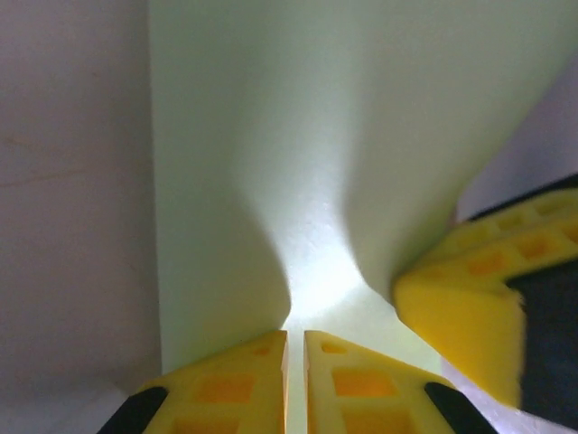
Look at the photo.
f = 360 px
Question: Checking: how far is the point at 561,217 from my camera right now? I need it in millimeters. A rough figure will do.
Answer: around 98 millimetres

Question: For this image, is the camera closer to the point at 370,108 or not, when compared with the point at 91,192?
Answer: nope

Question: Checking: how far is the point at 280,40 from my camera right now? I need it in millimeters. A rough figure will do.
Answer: around 77 millimetres

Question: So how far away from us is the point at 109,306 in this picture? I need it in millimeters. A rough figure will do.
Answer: around 71 millimetres

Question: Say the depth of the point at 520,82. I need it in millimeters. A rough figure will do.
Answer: around 126 millimetres

